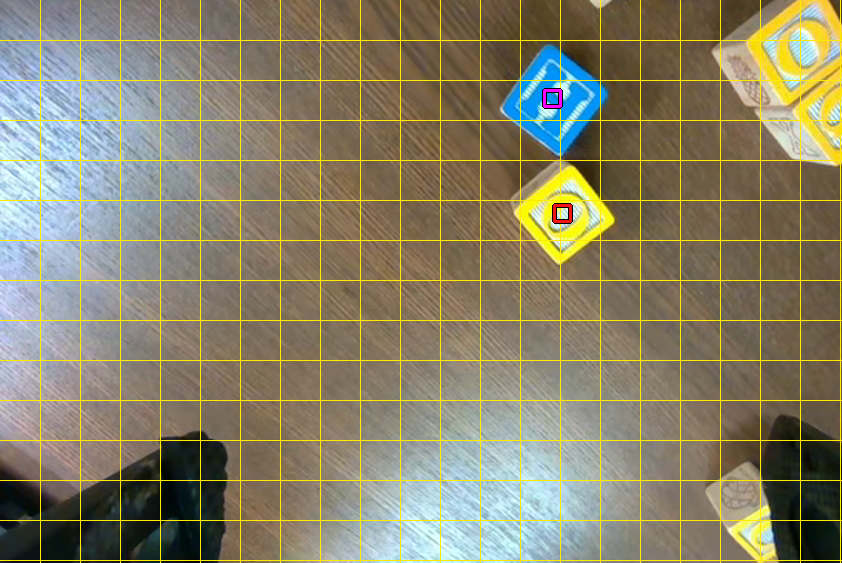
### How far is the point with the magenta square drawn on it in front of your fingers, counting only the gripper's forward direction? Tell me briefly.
I'd say 135 millimetres.

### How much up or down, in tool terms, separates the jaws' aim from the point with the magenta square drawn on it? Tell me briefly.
47 millimetres up relative to the gripper axis.

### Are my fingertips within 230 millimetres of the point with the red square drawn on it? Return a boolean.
True

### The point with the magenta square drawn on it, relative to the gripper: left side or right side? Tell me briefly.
Right, as far as I can tell.

